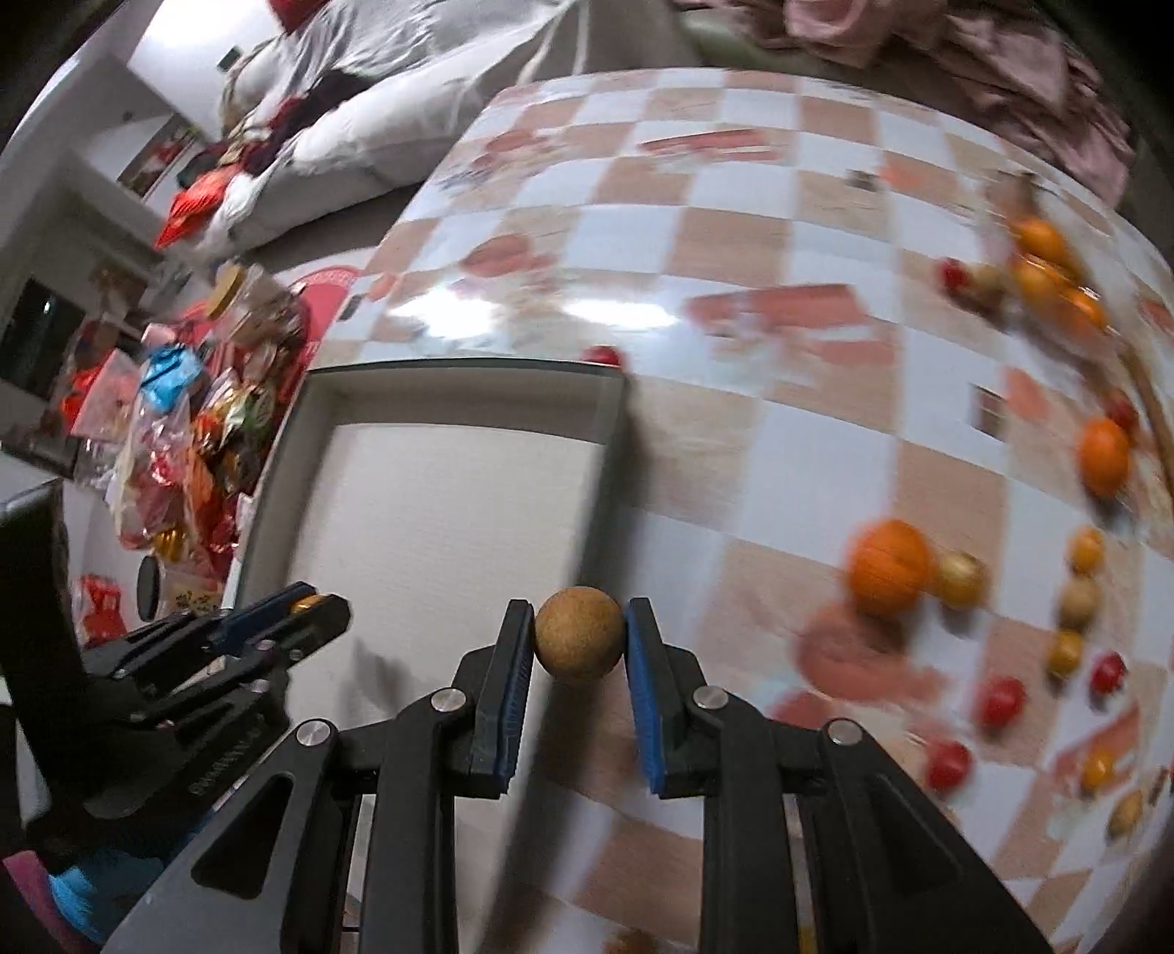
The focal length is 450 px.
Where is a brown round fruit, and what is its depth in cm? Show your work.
Pixel: (580, 621)
Opposite edges: (580, 586), (580, 682)
Apparent span = 682 - 586 = 96 px
True span ≈ 2.5 cm
Distance from the camera = focal length * true span / apparent span = 450 * 2.5 / 96 = 11.7 cm
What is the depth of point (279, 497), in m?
0.24
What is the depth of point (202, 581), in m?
0.52
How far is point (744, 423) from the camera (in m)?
0.19
